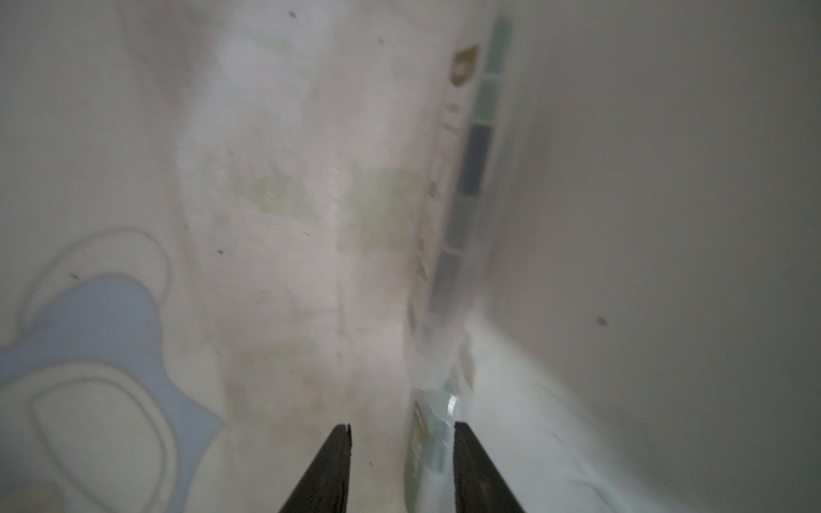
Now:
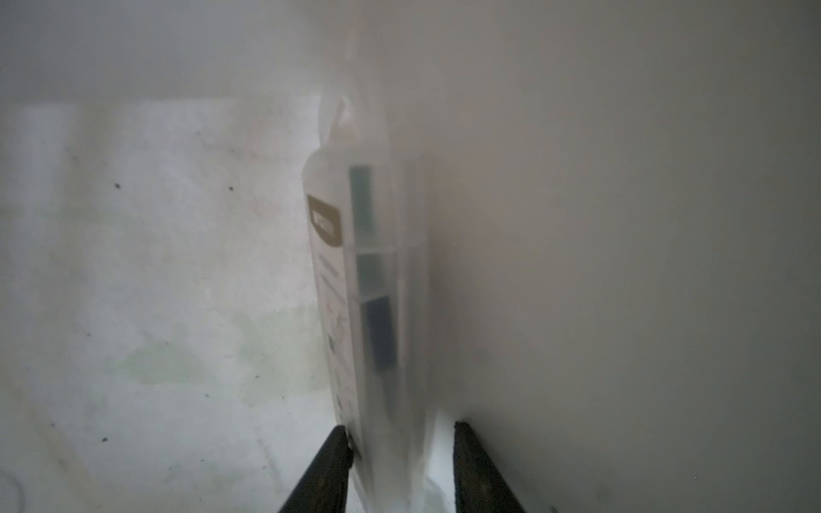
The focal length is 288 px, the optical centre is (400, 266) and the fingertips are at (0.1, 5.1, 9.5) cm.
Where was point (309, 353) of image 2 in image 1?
[395, 215]
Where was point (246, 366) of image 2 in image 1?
[346, 213]
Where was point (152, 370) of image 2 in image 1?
[270, 199]
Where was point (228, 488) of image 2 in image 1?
[301, 321]
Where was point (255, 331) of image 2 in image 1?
[361, 182]
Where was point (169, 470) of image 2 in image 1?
[261, 293]
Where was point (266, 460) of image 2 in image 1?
[337, 303]
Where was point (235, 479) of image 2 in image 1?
[309, 315]
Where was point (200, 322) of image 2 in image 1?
[321, 162]
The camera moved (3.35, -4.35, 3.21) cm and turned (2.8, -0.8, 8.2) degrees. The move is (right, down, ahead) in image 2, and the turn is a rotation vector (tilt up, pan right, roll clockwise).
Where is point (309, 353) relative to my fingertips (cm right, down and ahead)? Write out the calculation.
Match in image 1: (395, 215)
Lens distortion: small, but non-square pixels can throw off triangulation
Depth by eye ≈ 11.2 cm
Right of the camera ≈ -3.6 cm
Down from the camera ≈ 3.1 cm
Offset = (right, down, depth) - fingertips = (-3.6, 3.1, 11.2) - (0.1, 5.1, 9.5) = (-3.7, -2.0, 1.7) cm
Would the fingertips close on that exact spot? no
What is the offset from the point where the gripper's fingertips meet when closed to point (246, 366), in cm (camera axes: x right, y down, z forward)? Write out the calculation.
Match in image 1: (346, 213)
Lens distortion: small, but non-square pixels can throw off triangulation
Depth by eye ≈ 10.7 cm
Right of the camera ≈ -5.7 cm
Down from the camera ≈ 3.4 cm
Offset = (right, down, depth) - fingertips = (-5.7, 3.4, 10.7) - (0.1, 5.1, 9.5) = (-5.8, -1.7, 1.2) cm
Would the fingertips close on that exact spot? no
